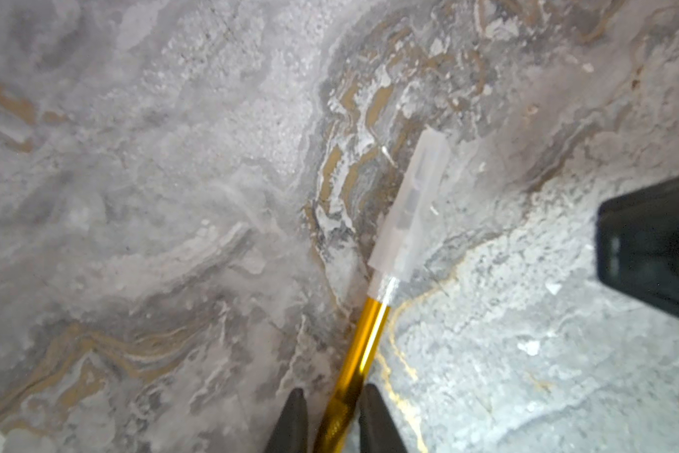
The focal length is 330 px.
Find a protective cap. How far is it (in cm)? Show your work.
Location: (398, 239)
Opposite edges: (388, 274), (436, 130)
Size in pixels = √((436 - 388)² + (274 - 130)²) = 152 px
Real size ≈ 4.4 cm
Distance = focal length × real size / size in pixels = 330 × 4.4 / 152 = 9.6 cm
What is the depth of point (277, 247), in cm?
9.8
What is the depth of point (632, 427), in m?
0.11
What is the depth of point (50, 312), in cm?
9.1
